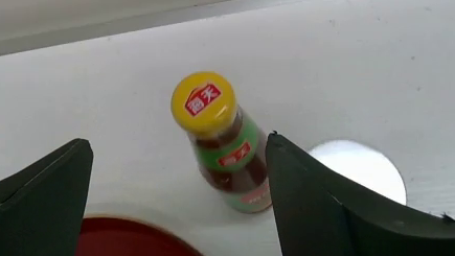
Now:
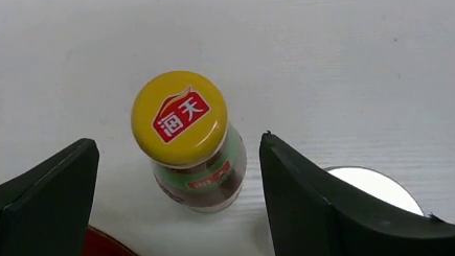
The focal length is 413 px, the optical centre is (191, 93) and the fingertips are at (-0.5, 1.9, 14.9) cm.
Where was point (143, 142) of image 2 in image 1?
[179, 119]
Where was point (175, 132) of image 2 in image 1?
[199, 109]
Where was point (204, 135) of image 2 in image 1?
[218, 111]
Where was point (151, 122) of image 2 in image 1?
[183, 105]
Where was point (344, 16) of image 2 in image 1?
[364, 42]
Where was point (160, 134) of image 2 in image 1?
[189, 112]
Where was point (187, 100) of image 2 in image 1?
[206, 89]
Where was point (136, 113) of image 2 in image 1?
[173, 100]
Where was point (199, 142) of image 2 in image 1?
[215, 115]
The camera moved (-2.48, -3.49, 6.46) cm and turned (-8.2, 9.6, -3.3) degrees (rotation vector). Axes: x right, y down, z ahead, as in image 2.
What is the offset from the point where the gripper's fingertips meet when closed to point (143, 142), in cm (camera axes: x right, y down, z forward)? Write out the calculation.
In image 1: (179, 119)
Lens distortion: small
Corrected for the turn = (179, 119) rotated by (8.2, -9.6, 3.3) degrees = (109, 57)
Parallax in y = 57 - 142 = -85 px
Pixels from centre = 57 - 93 = -36 px
Depth = (focal length × move down - pixels from centre × move ahead) / parallax = (413 × (-3.49) - (-36) × 6.46) / (-85) = (-1441.37 - (-232.56)) / (-85) = -1208.81 / (-85) = 14.2 cm
Right of the camera = (x - centre x) × depth / focal length = (143 - 191) × 14.2 / 413 = -1.7 cm
Down from the camera = (y - centre y) × depth / focal length = (142 - 93) × 14.2 / 413 = 1.7 cm
From the fingertips = (right, down, depth) - fingertips = (-1.7, 1.7, 14.2) - (-0.5, 1.9, 14.9) = (-1.2, -0.2, -0.7) cm
Would closing now pinch that exact spot? yes
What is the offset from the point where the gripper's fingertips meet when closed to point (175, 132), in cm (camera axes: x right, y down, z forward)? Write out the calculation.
In image 1: (199, 109)
Lens distortion: small
Corrected for the turn = (199, 109) rotated by (8.2, -9.6, 3.3) degrees = (130, 48)
Parallax in y = 48 - 132 = -84 px
Pixels from centre = 48 - 93 = -45 px
Depth = (focal length × move down - pixels from centre × move ahead) / parallax = (413 × (-3.49) - (-45) × 6.46) / (-84) = (-1441.37 - (-290.7)) / (-84) = -1150.67 / (-84) = 13.7 cm
Right of the camera = (x - centre x) × depth / focal length = (175 - 191) × 13.7 / 413 = -0.5 cm
Down from the camera = (y - centre y) × depth / focal length = (132 - 93) × 13.7 / 413 = 1.3 cm
From the fingertips = (right, down, depth) - fingertips = (-0.5, 1.3, 13.7) - (-0.5, 1.9, 14.9) = (0.0, -0.6, -1.2) cm
Would closing now pinch that exact spot? maybe
